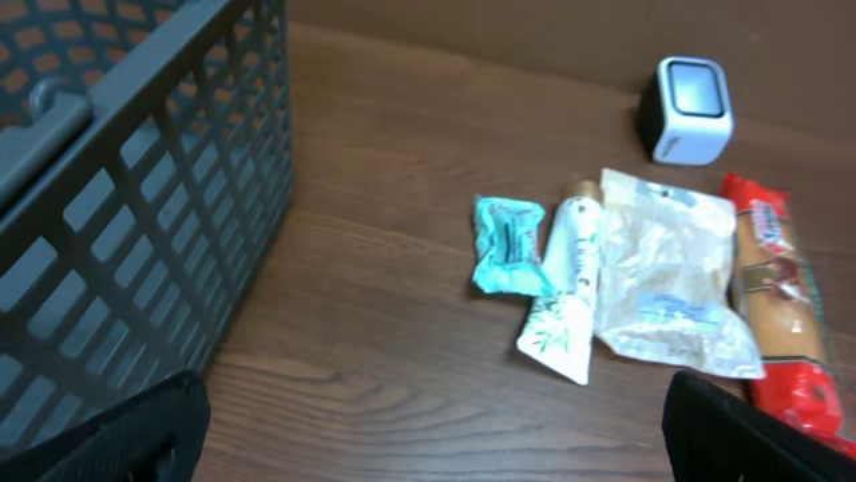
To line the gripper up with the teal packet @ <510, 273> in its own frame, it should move 0.076 m to the right and 0.139 m down.
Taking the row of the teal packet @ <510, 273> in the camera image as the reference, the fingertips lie below it.
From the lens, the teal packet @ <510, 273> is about 0.418 m away.
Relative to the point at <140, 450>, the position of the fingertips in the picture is higher.
